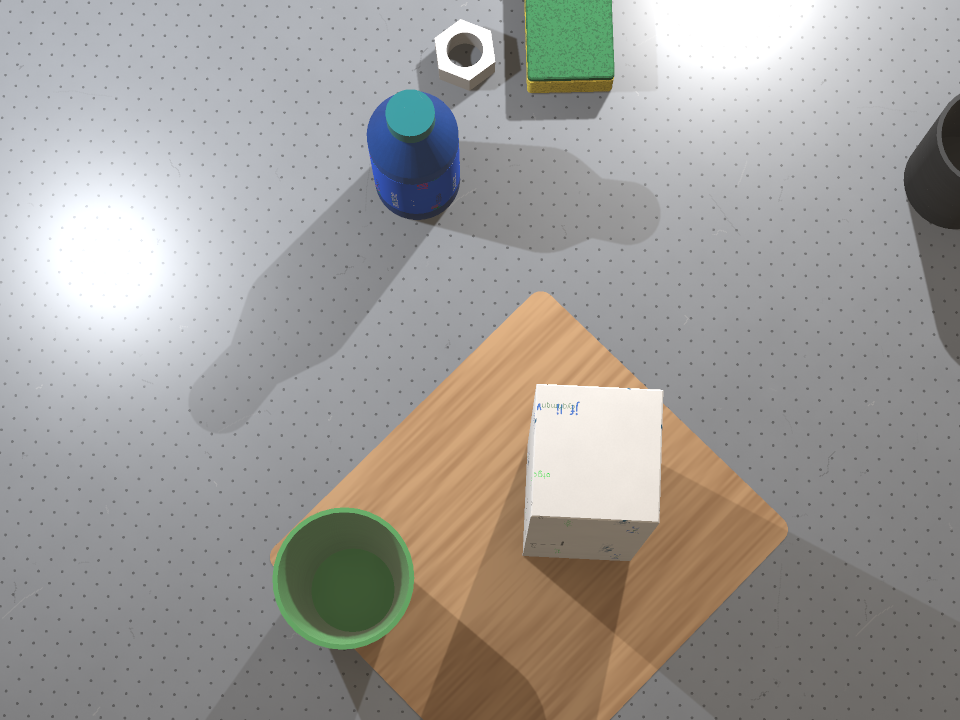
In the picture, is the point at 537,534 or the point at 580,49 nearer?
the point at 537,534

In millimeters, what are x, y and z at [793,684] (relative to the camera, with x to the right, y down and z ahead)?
(201, 208, 1199)

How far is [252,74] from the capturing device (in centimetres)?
128.5

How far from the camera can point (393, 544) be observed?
114.8 centimetres

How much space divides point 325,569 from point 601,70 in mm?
378

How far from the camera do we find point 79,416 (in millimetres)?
1236

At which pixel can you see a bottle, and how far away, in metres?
[414,154], 1.158 metres

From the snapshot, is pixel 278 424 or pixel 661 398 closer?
pixel 661 398

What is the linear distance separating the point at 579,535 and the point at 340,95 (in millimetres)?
375

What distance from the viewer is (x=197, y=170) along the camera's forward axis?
4.168 ft

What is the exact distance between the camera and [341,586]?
1.208 m

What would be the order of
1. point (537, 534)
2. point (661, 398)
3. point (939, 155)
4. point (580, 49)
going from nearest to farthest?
point (661, 398) → point (537, 534) → point (939, 155) → point (580, 49)

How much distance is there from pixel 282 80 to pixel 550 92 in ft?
0.603

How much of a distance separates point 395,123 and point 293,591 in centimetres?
29.5

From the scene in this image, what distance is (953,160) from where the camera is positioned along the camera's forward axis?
1267mm

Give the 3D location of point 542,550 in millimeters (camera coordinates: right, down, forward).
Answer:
(39, 120, 1177)

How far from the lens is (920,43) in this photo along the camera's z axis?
4.228ft

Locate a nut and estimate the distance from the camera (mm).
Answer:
[465,36], 1276 mm

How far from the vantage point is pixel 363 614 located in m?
1.204
